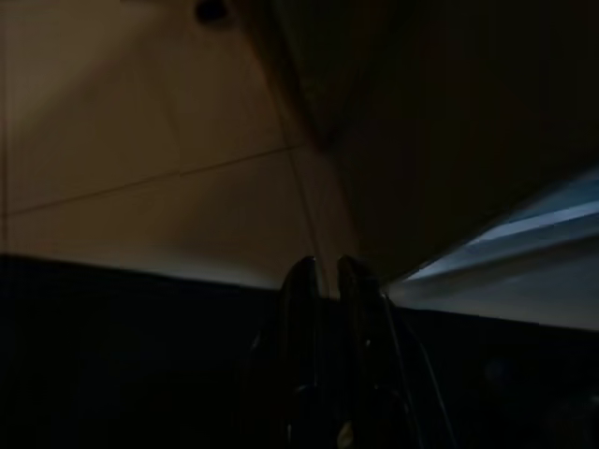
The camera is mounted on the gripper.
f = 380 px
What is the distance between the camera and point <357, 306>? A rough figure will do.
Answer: 8 centimeters
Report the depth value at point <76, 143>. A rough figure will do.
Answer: 80 centimeters
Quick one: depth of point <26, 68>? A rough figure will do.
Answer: 83 centimeters
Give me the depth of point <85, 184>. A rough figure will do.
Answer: 79 centimeters
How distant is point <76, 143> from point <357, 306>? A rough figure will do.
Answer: 91 centimeters
